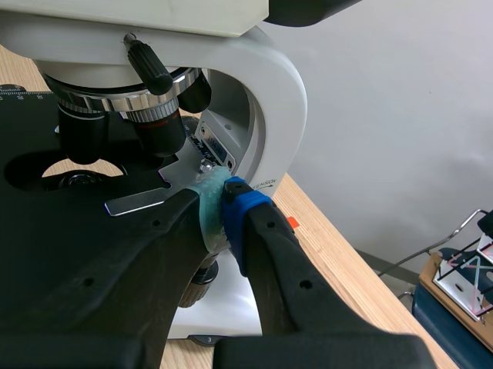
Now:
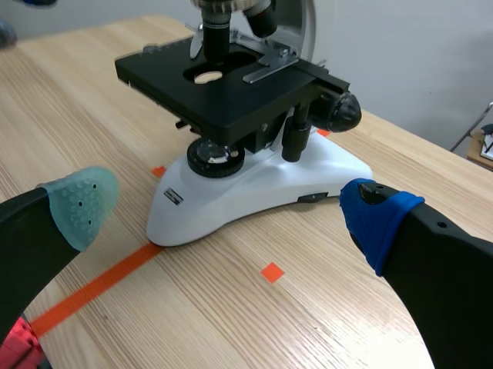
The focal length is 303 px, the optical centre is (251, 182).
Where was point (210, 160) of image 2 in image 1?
hidden
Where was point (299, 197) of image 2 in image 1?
[189, 335]
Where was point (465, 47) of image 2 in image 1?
[446, 166]
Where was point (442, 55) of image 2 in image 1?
[424, 166]
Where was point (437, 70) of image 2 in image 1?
[415, 178]
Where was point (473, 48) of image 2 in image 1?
[453, 170]
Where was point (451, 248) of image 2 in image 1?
on the gripper
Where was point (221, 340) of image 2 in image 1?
out of view
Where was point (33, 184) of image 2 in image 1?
out of view
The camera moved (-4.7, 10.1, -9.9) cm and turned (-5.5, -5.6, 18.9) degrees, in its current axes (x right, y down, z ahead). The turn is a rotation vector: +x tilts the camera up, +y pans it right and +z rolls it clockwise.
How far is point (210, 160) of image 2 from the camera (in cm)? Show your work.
In image 1: hidden, so can't triangulate
Estimated depth ≈ 33.2 cm
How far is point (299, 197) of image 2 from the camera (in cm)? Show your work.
In image 1: (189, 335)
Lens distortion: small
Without the rotation = (189, 335) rotated by (5.5, 5.6, -18.9) degrees = (266, 306)
Shift in y = 306 − 197 = 109 px
Pixels from centre = 306 − 182 = 124 px
Depth = (focal length × move down − pixels from centre × move ahead) ÷ shift = (303 × 10.1 − 124 × (-9.9)) ÷ 109 = (3060.3 − (-1227.6)) ÷ 109 = 4287.9 ÷ 109 = 39.3 cm
